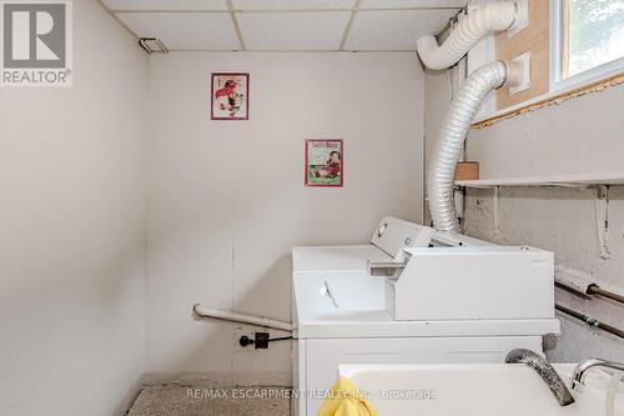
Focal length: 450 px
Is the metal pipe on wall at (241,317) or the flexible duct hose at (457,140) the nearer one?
Measured from the camera, the closer of the metal pipe on wall at (241,317) and the flexible duct hose at (457,140) is the flexible duct hose.
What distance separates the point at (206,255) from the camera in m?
The distance from the camera to the point at (206,255) is 2.44 metres.
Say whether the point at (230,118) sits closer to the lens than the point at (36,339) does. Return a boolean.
false
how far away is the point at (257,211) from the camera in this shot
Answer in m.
From the viewpoint of this photo, the point at (257,211) is 2.44 metres away.
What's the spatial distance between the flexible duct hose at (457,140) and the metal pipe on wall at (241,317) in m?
Measured in 3D, the distance from the flexible duct hose at (457,140) to the metal pipe on wall at (241,317) is 1.43 metres.
